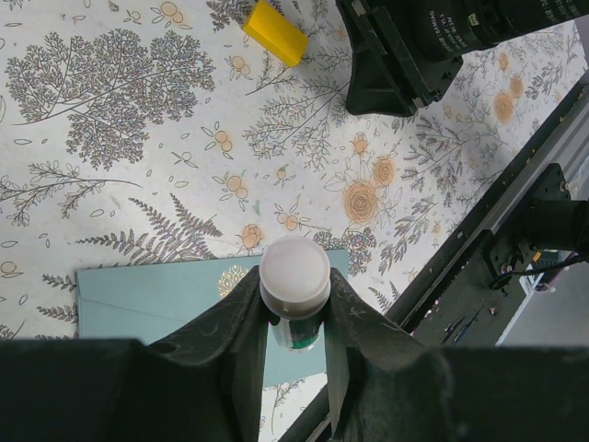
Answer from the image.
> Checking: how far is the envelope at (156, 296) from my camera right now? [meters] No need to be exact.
0.28 meters.
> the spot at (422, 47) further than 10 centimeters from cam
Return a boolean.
True
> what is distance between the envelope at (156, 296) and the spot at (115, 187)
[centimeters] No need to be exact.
8 centimeters.
